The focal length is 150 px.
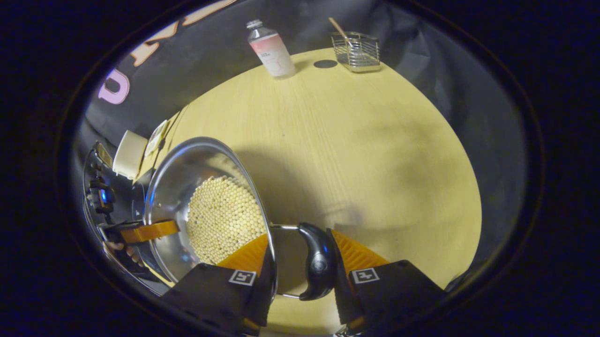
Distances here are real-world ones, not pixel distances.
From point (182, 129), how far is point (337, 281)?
1.730ft

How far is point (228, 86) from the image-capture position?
35.9 centimetres

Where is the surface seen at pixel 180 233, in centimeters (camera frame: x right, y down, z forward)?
(-22.4, 13.0, 19.0)

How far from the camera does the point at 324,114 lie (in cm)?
22.4

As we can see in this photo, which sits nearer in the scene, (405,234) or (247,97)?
(405,234)

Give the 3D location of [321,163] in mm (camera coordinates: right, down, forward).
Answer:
(27, -13, 194)

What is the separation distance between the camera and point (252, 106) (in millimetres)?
279

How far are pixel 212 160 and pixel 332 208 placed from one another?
0.550 ft

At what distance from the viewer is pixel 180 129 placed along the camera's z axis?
13.61 inches

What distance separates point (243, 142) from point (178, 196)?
0.165m

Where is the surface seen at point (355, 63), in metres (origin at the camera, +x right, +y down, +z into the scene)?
(0.113, -0.257, 0.218)

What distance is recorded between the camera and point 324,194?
0.582ft

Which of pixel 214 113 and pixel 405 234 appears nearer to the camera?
pixel 405 234

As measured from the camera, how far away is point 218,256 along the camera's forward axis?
159 millimetres

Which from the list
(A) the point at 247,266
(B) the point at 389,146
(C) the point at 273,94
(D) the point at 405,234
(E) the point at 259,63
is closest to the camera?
(A) the point at 247,266

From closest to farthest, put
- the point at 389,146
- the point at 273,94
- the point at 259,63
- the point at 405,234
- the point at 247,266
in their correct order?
the point at 247,266 → the point at 405,234 → the point at 389,146 → the point at 273,94 → the point at 259,63

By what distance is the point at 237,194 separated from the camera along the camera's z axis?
0.615 ft

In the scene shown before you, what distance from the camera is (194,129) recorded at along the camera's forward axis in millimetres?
314

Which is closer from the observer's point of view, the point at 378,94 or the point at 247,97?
the point at 378,94

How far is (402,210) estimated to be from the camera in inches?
5.74

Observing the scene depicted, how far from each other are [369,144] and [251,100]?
26.6 centimetres

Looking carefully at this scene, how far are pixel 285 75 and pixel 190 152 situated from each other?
0.921 feet

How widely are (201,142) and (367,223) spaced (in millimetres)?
229
